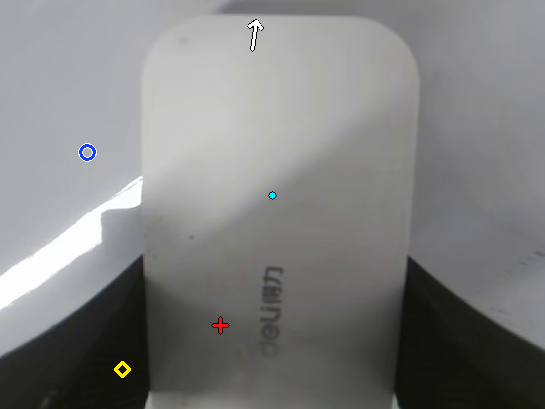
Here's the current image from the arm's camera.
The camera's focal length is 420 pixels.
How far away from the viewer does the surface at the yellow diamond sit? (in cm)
Around 8.3 cm.
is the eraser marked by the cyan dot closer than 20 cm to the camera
yes
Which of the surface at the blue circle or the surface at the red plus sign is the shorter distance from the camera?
The surface at the red plus sign is nearer the lens.
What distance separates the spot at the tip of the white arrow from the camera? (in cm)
Its depth is about 8.6 cm.
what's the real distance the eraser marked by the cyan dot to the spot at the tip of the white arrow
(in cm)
~3.6 cm
